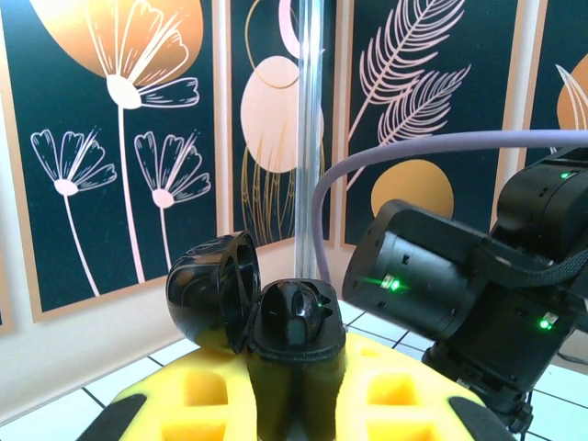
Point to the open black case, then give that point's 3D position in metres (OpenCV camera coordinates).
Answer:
(291, 317), at (0.000, 0.020, 0.075)

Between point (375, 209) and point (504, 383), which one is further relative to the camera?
point (375, 209)

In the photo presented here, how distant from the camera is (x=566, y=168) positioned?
204mm

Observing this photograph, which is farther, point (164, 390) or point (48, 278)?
point (48, 278)

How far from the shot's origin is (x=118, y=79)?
52.2cm

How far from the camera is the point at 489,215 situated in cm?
67.7

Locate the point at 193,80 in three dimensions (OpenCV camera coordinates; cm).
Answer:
(-16.9, -24.4, 62.0)

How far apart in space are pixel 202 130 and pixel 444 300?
0.557 meters

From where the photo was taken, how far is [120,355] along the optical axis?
577 mm

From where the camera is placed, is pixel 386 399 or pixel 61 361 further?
pixel 61 361

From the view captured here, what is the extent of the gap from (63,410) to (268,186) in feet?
1.756

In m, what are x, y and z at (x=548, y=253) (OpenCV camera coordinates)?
(0.136, 0.016, 0.190)

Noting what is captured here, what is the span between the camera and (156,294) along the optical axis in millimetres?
620

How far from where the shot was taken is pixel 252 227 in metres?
0.789

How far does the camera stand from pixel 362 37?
769 millimetres

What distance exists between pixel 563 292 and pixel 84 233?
546 millimetres

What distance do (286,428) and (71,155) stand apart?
52.4 centimetres

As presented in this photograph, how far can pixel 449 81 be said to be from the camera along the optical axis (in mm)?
682
